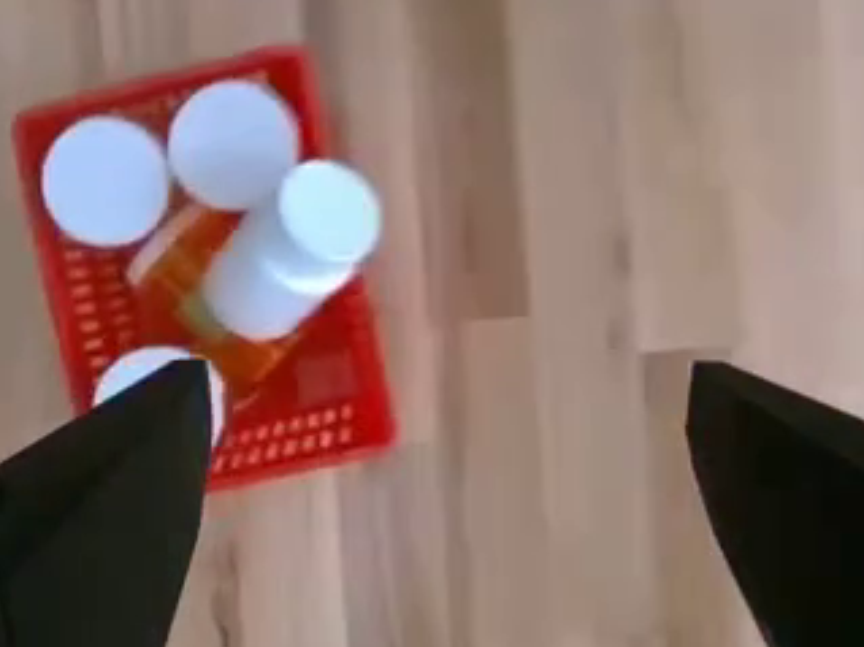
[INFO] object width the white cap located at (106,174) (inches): 1.8
